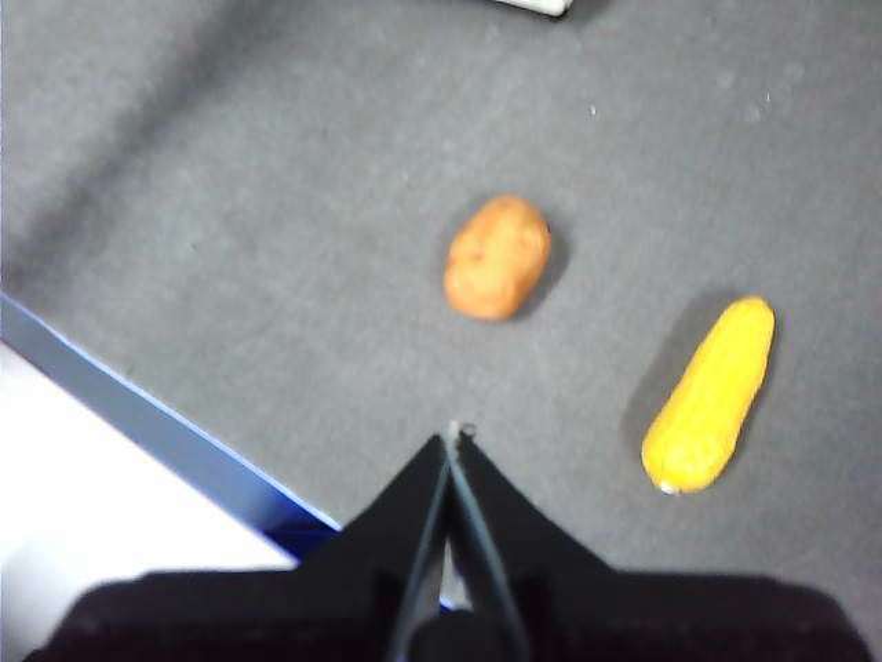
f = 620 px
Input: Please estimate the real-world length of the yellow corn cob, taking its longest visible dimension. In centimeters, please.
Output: 13.4
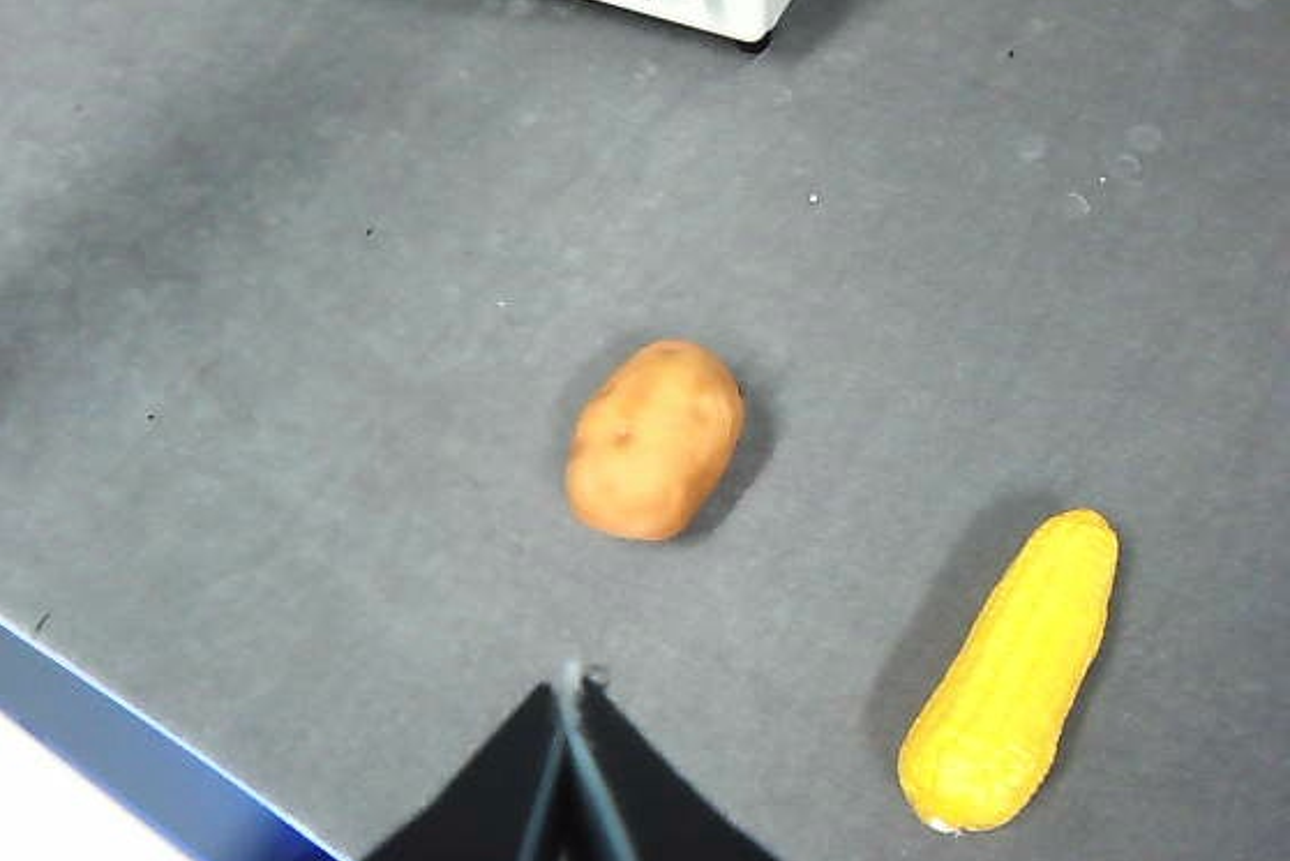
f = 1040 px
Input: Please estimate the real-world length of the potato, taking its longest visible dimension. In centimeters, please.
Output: 8.6
